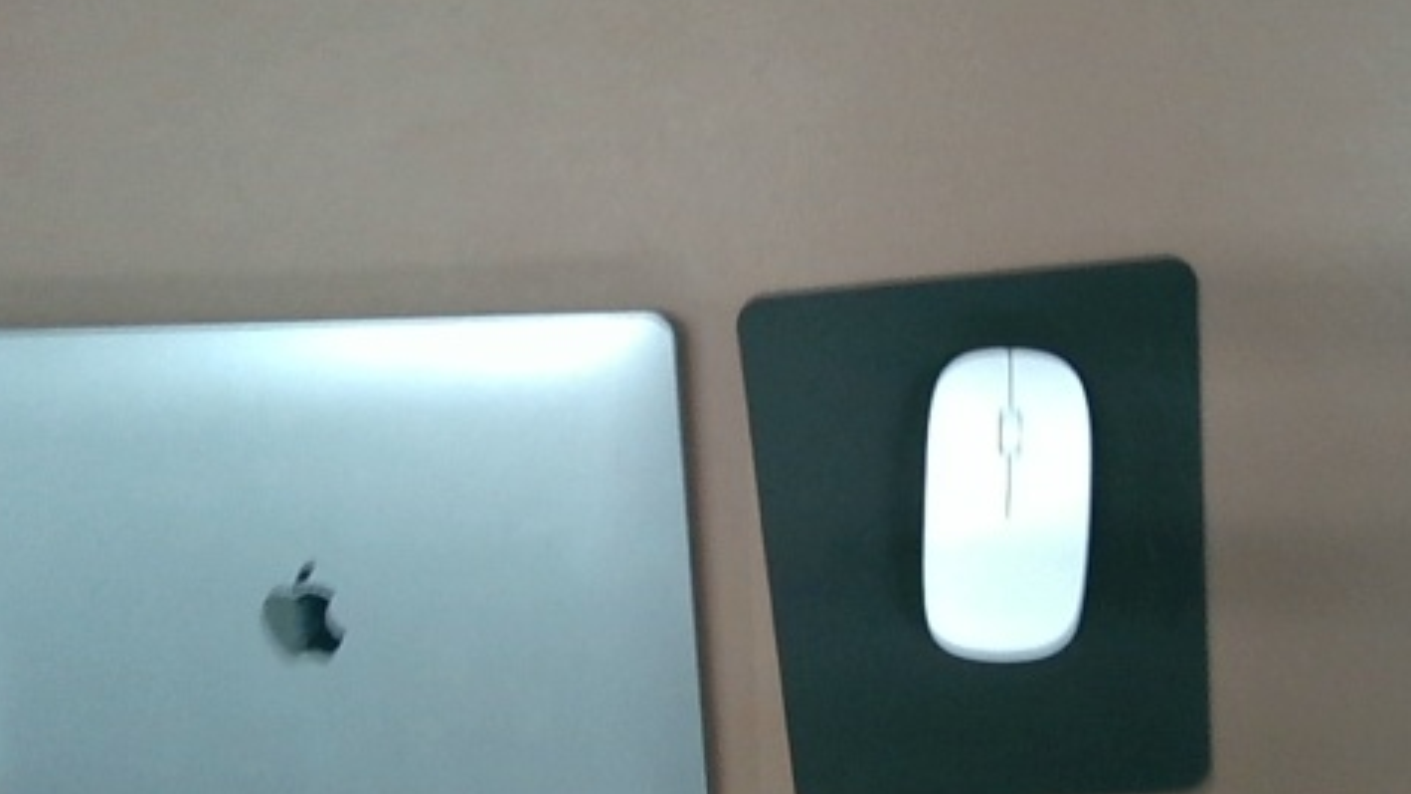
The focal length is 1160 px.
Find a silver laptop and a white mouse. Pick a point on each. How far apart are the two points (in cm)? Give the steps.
Silver laptop: at (335, 586), depth ~ 43.7 cm
White mouse: at (1009, 428), depth ~ 39.9 cm
Offset across the image ~ 25.8 cm
Depth offset = 43.7 - 39.9 = 3.8 cm
Total distance = sqrt(offset across the image**2 + depth offset**2) = sqrt(25.8**2 + 3.8**2) = 26.1 cm
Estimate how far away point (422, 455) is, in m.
0.423
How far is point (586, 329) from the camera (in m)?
0.410
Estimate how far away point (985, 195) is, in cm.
40.1
